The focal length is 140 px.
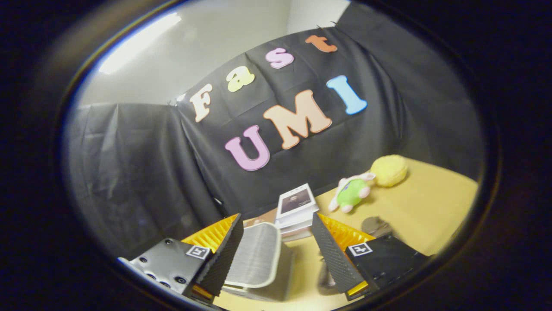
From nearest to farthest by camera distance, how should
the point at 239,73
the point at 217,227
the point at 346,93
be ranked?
1. the point at 217,227
2. the point at 346,93
3. the point at 239,73

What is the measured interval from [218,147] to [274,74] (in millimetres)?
794

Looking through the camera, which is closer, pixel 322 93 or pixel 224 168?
pixel 322 93

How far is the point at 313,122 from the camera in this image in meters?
0.87

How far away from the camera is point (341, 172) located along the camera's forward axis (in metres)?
0.88

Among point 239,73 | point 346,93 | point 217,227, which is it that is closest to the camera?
point 217,227

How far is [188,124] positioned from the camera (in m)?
1.07

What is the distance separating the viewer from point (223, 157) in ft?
3.57

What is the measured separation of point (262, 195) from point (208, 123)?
0.83 m

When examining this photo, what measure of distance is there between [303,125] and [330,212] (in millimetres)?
628

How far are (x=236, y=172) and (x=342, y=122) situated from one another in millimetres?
878

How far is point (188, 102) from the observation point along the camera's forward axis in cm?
106.5

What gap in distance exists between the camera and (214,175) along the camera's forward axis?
1.09 meters

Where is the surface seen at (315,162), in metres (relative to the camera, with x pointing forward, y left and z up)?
(0.918, -0.240, -0.007)

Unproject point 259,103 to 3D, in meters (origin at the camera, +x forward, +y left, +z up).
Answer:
(0.926, 0.142, 0.472)

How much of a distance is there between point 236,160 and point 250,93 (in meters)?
0.59

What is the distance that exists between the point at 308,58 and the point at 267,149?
0.88 meters

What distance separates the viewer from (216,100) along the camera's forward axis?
1.00m

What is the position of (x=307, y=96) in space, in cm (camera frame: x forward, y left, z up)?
(84.6, -18.8, 50.2)

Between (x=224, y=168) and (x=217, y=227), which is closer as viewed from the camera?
(x=217, y=227)

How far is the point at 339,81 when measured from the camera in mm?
771

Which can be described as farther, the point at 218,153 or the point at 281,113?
the point at 218,153

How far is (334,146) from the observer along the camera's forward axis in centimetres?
86.6
